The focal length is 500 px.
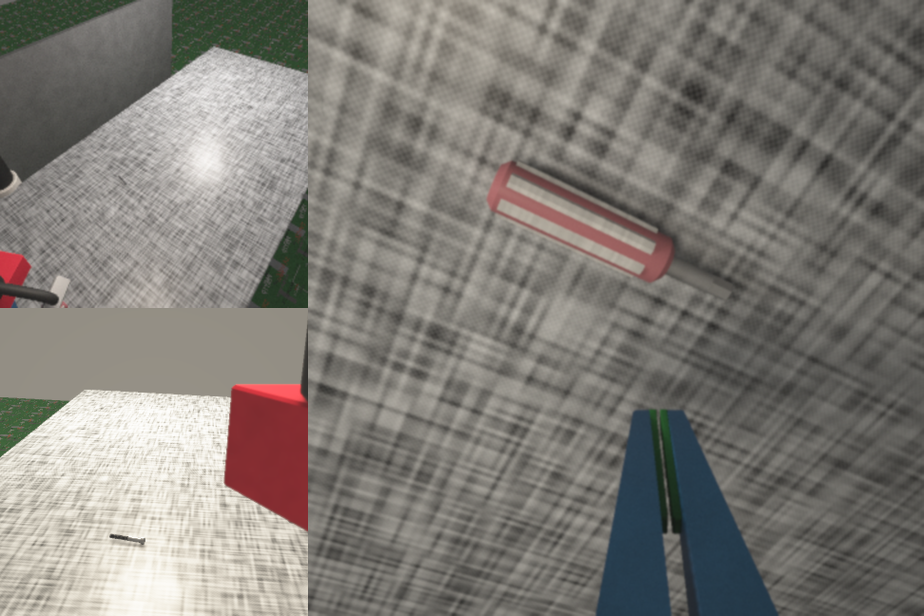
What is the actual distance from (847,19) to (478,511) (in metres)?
0.294

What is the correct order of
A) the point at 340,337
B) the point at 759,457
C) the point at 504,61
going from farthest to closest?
1. the point at 759,457
2. the point at 340,337
3. the point at 504,61

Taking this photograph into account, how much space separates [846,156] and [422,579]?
33.8 centimetres

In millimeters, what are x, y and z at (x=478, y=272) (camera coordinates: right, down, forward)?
(-59, -15, 217)

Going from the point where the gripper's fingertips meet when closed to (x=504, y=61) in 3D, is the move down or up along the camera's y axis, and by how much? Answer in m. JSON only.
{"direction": "up", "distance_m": 0.115}

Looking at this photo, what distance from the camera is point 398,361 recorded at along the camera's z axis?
0.239 metres

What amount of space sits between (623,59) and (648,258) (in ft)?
0.236

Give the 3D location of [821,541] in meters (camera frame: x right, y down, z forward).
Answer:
(0.129, 0.146, 0.315)

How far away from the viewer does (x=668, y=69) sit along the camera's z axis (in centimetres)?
18.1

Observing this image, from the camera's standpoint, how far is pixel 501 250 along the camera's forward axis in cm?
21.3

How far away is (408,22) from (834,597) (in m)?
0.407

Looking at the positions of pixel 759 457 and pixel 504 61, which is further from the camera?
pixel 759 457

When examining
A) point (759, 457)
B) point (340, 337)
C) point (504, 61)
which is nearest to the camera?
point (504, 61)

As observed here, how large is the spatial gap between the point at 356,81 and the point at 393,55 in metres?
0.017

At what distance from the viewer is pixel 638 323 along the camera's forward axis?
23.2 centimetres

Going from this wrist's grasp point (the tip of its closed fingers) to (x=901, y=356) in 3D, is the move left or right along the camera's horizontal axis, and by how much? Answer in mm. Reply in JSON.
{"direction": "right", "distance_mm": 129}

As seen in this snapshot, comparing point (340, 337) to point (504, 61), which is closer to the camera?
point (504, 61)

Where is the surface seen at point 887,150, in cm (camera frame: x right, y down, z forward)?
(10.7, -6.2, 19.7)

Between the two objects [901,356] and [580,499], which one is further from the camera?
[580,499]

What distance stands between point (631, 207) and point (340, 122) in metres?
0.113

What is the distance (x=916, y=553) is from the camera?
1.060 ft

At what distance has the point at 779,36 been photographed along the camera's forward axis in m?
0.177

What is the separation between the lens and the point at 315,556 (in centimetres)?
30.7

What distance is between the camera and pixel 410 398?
0.249 meters

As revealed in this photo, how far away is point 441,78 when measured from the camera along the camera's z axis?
0.180 metres

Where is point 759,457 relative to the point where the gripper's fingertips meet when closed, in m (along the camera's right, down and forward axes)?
(0.068, 0.055, 0.146)

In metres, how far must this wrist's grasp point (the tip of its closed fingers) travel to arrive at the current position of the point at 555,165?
0.111
